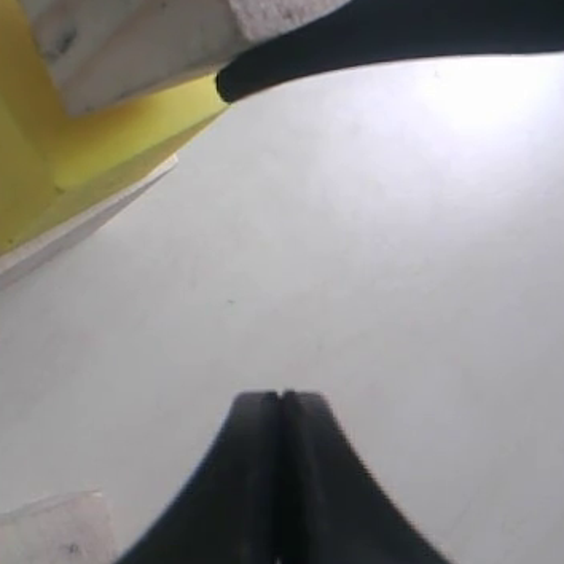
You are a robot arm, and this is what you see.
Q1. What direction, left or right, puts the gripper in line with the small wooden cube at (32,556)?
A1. left

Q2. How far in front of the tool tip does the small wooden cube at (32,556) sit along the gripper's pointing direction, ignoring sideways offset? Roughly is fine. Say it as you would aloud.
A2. four inches

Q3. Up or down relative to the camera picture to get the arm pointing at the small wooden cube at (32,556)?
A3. down

